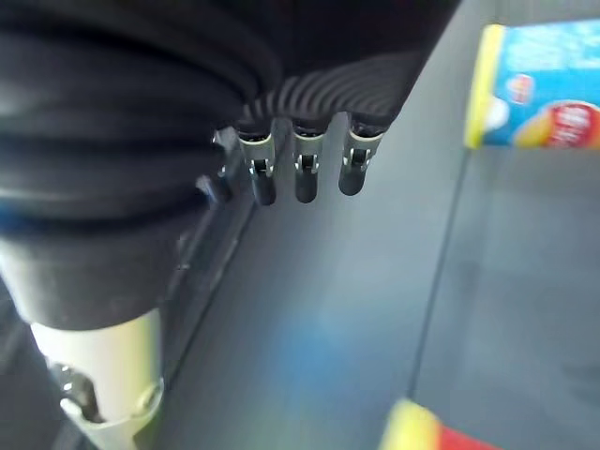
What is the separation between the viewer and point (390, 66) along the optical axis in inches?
2.58

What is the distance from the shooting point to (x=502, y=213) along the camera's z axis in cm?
33.3

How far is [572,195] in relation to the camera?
1.023 feet

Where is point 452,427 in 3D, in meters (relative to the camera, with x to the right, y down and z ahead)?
(0.151, 0.169, 0.266)

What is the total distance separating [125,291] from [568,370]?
13.85 inches

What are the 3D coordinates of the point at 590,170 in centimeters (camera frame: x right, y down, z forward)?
(33.2, -7.7, 31.5)

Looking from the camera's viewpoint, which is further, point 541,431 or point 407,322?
point 407,322

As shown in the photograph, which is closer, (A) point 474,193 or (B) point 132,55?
(B) point 132,55

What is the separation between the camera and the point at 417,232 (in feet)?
1.185

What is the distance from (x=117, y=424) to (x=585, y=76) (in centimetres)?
26.9

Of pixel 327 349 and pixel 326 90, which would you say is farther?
pixel 327 349

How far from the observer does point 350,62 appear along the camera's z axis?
0.063 m

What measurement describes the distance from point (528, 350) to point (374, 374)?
0.141 m

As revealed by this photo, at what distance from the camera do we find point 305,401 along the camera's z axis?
12.85 inches

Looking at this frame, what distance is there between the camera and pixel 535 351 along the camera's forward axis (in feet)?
0.875

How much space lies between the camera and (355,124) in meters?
0.114

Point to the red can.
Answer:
[441, 433]

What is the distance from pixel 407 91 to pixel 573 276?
32.5cm
